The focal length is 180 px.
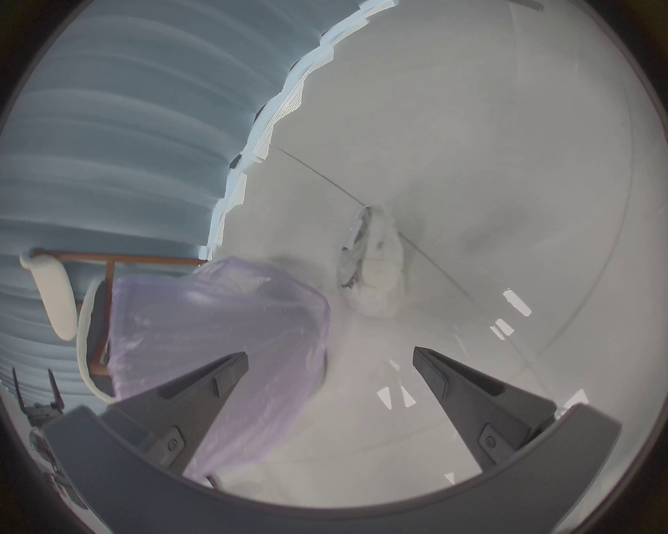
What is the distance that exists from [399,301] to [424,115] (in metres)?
0.24

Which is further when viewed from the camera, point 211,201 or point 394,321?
point 211,201

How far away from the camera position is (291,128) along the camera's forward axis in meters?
0.34

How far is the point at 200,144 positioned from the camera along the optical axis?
0.39 meters

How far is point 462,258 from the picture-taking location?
15.2 cm

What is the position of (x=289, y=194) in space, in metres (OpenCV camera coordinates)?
(-0.083, -0.138, 0.324)

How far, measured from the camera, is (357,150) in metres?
0.23

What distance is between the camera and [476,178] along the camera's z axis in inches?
5.61

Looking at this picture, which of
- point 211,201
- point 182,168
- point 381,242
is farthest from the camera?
point 211,201

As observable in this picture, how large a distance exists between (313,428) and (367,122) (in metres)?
0.52

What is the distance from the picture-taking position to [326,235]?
0.26 metres

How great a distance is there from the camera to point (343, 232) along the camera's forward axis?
24.5cm

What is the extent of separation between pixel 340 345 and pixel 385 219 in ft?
0.59

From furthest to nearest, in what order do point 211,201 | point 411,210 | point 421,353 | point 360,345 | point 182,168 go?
point 211,201, point 182,168, point 360,345, point 411,210, point 421,353

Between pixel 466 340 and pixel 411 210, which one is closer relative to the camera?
pixel 466 340

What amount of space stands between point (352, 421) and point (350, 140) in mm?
423

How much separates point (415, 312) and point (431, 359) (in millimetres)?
111

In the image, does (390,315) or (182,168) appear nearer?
(390,315)

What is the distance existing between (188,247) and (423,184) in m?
0.83

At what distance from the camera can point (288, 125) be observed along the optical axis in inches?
13.93

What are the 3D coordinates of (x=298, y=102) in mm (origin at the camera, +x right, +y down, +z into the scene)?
(-87, -406, 343)

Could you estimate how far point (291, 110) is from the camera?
354mm

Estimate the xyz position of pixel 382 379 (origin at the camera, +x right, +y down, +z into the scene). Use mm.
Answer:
(60, 138, 196)
